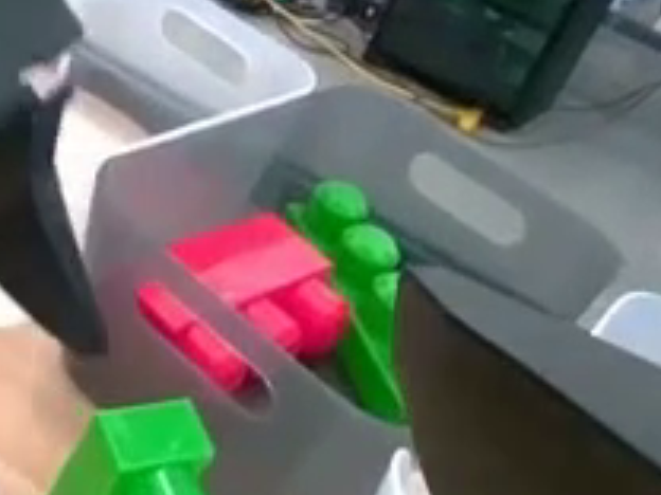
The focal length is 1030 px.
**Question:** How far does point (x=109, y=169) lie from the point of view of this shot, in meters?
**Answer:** Approximately 0.350 m.

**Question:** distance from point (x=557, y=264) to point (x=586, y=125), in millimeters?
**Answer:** Looks like 2855 mm.

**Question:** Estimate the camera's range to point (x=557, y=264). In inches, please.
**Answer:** Looks like 18.7 in.

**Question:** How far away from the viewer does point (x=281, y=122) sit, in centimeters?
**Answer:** 45.0 cm from the camera.

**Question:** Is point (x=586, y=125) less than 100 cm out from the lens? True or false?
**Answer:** False.

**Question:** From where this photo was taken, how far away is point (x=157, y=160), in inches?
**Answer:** Looks like 14.8 in.

